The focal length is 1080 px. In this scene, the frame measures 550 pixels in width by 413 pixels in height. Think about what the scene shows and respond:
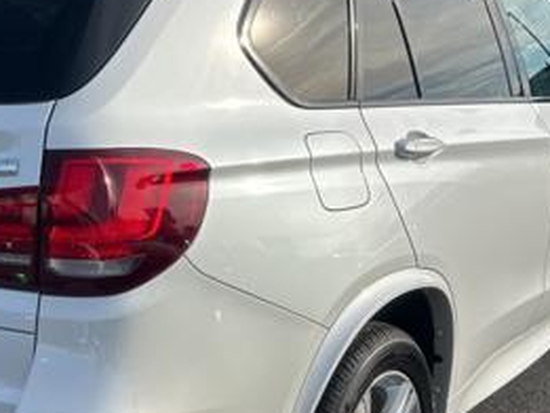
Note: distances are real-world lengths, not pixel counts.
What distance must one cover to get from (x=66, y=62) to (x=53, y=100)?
10 centimetres

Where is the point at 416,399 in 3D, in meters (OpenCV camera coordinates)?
(0.38, 0.53, 3.04)

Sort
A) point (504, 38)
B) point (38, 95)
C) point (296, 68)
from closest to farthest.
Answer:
1. point (38, 95)
2. point (296, 68)
3. point (504, 38)

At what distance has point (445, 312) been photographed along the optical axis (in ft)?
10.4

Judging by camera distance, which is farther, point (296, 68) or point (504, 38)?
point (504, 38)

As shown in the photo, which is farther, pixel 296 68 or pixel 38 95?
pixel 296 68

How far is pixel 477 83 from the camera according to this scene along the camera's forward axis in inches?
141

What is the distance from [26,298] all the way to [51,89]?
1.37 feet

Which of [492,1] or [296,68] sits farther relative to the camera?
[492,1]

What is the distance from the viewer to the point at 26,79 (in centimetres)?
215

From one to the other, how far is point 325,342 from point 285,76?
2.05ft

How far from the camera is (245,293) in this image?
7.48ft

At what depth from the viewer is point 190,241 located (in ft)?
7.11

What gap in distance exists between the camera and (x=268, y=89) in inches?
97.6

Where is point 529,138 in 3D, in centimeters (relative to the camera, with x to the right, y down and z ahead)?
(83, -22, 370)

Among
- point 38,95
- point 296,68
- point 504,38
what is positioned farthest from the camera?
point 504,38

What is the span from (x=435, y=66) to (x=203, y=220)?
1361mm

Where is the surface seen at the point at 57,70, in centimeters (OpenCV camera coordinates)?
(-44, -27, 215)

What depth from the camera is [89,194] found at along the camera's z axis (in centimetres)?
205

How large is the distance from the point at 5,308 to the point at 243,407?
1.84 feet

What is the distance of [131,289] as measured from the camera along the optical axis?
2.07 metres

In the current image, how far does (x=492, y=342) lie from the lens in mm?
3612

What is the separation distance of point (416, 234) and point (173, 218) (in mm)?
943
